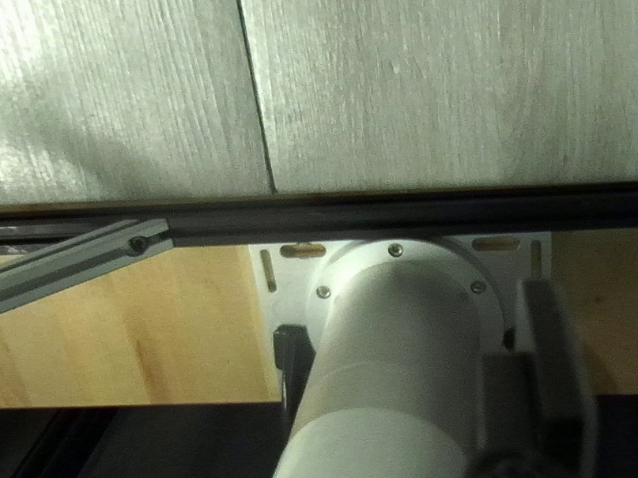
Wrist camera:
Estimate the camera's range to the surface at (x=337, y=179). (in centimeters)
51 cm.
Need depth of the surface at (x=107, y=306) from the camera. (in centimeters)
59 cm.
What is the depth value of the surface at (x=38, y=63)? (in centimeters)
52 cm.
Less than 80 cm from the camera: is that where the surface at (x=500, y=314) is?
Yes.
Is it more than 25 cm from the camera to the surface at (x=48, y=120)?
Yes.
